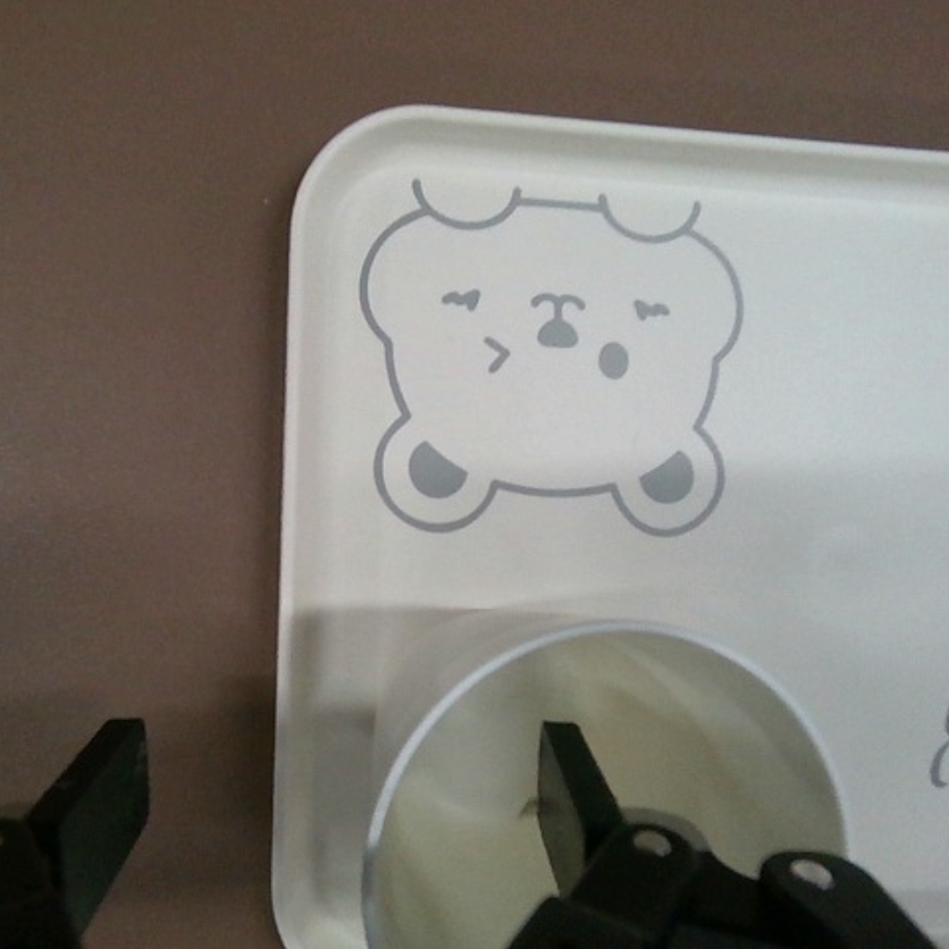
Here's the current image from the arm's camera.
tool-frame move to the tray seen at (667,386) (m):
right 0.085, up 0.084 and forward 0.049
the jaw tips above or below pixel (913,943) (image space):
above
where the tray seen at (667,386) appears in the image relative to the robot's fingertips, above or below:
above
